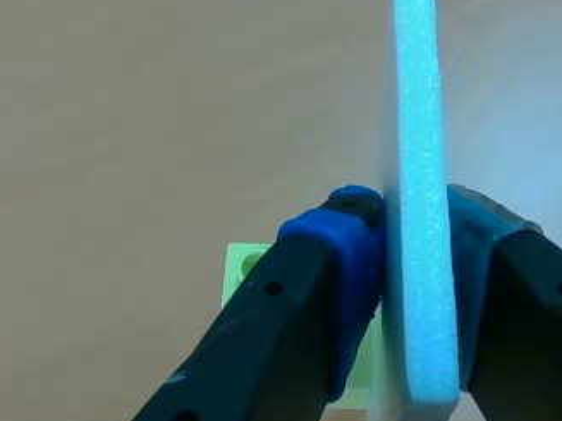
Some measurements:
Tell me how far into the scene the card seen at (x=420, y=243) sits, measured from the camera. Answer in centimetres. Roughly 10.2 cm
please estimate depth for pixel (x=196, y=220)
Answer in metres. Roughly 0.220 m
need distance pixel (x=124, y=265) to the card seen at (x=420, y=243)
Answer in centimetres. Roughly 13.4 cm
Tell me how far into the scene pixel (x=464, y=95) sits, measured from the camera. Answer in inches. Roughly 8.9 in
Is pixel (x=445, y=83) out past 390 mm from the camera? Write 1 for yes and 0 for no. 0
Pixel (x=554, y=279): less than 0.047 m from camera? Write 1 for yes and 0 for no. 0
